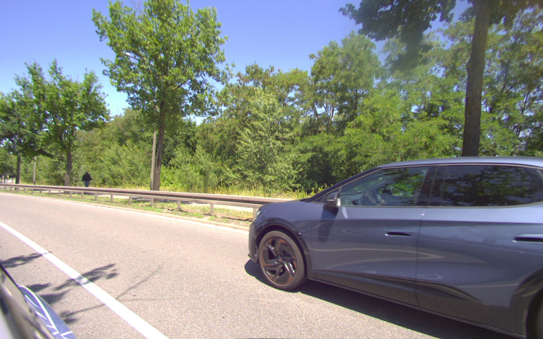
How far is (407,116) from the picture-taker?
52.7 ft

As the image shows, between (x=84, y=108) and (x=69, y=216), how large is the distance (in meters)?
14.8

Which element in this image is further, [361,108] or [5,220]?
[361,108]

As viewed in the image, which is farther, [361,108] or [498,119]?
[361,108]

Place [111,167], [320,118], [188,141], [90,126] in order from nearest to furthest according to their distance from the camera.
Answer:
[90,126] → [320,118] → [111,167] → [188,141]

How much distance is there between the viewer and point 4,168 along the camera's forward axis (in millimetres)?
62268

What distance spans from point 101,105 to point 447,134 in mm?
22435

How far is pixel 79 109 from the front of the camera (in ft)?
72.2

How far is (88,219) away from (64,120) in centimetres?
1499

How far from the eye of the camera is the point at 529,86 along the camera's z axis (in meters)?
14.5

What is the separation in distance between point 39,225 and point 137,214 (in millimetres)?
2805

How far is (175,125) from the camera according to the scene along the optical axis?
1593 centimetres

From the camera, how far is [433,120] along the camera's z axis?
564 inches

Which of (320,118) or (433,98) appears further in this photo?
(320,118)

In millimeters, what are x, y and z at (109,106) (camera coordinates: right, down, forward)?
(-12649, -4859, 22596)

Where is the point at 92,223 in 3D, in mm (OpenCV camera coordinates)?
(-5306, 1612, 8545)

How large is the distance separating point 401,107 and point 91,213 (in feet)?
54.1

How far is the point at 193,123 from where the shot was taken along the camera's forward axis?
40.1 m

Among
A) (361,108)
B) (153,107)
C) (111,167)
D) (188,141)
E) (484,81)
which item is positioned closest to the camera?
(484,81)

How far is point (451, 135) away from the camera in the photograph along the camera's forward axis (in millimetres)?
15203

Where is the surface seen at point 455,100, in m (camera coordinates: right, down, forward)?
(11.00, -3.86, 16.51)

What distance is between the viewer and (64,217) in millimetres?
9749

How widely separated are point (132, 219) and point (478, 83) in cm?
988
